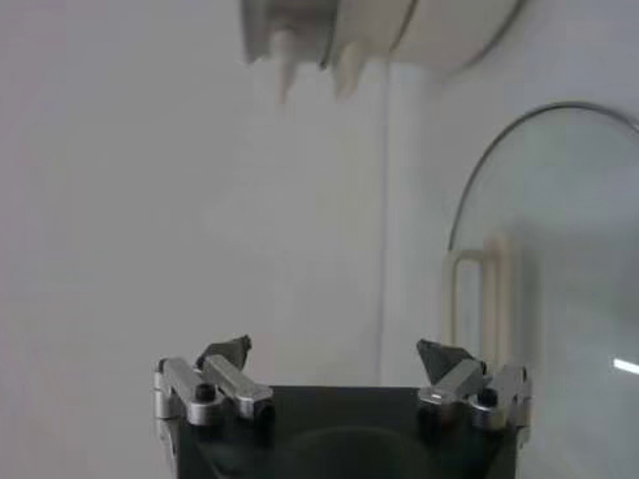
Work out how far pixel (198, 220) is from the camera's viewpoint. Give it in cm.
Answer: About 69.5 cm from the camera.
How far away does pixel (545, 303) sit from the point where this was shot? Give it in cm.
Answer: About 30.9 cm.
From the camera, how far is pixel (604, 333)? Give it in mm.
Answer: It's 257 mm away.
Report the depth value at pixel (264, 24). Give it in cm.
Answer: I'd estimate 33.0 cm.
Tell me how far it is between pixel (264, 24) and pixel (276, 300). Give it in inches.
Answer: It's about 18.1 in.
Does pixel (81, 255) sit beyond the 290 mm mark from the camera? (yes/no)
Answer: yes
